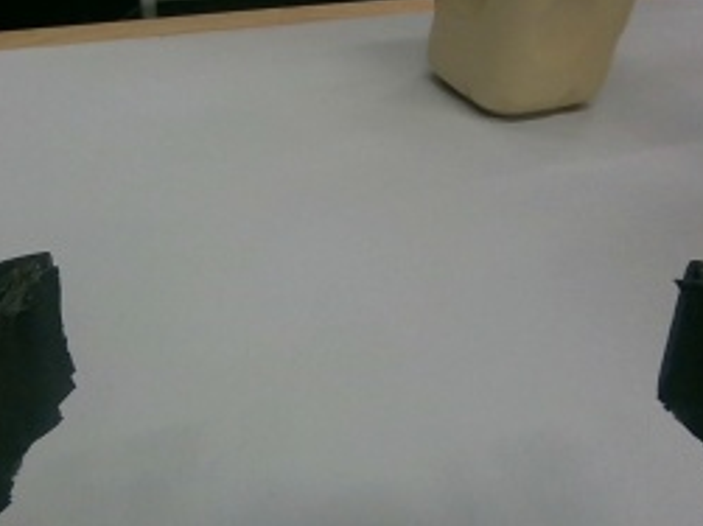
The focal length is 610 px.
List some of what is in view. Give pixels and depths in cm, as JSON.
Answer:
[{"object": "cup", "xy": [536, 6], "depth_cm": 29.6}]

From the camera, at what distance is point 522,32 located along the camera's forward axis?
30.4 cm

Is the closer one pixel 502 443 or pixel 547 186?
pixel 502 443

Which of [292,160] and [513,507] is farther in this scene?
[292,160]

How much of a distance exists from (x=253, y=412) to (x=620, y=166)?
0.227m

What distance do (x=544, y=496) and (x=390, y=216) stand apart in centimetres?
12.9

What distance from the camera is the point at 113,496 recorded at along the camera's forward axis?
0.501 feet

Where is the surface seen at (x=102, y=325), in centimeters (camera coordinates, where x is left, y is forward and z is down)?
(8.3, 19.7, 2.1)

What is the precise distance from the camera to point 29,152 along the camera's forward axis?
0.902 feet

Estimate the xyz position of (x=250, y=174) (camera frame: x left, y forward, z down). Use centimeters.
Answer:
(4.7, 27.6, -4.0)

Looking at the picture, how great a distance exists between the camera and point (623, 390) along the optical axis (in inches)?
7.75

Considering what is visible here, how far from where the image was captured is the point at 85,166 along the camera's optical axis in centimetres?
27.0

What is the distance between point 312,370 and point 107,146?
167 millimetres

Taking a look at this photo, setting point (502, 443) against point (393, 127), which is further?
point (393, 127)

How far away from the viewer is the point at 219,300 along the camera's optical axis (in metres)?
0.211

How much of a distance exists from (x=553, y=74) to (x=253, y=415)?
24.6 cm

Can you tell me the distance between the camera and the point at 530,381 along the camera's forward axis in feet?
0.643

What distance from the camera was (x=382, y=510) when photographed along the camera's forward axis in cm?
15.8
